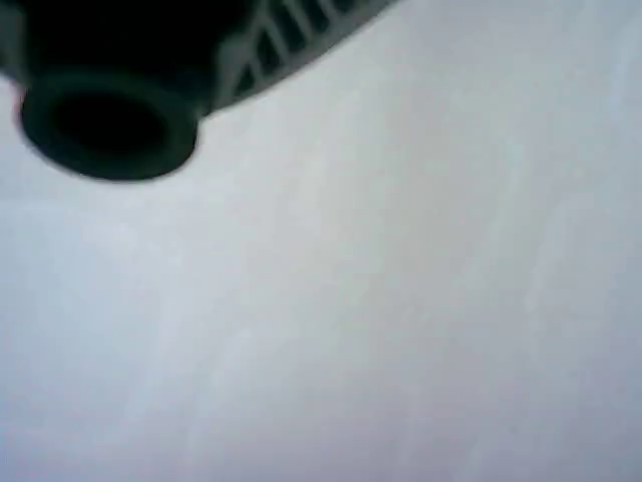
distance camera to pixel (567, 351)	27.0 cm
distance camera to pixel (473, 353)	27.1 cm
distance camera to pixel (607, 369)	27.0 cm
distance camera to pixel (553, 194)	26.2 cm
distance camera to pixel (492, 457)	27.6 cm
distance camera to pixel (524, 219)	26.4 cm
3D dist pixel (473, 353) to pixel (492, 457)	6.5 cm
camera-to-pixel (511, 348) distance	27.0 cm
